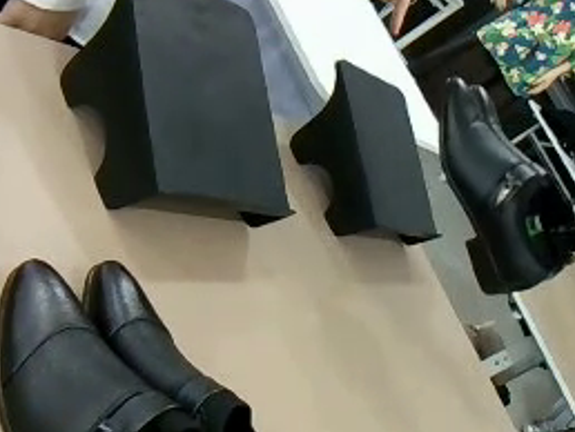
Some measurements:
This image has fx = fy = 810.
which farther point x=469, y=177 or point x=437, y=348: point x=437, y=348
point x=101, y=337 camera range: 563 millimetres
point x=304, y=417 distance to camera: 781 millimetres
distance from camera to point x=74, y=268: 647 millimetres
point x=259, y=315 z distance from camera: 824 millimetres
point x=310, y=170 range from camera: 1127 millimetres
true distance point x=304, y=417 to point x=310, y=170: 434 millimetres
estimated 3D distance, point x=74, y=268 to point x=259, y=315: 237 millimetres
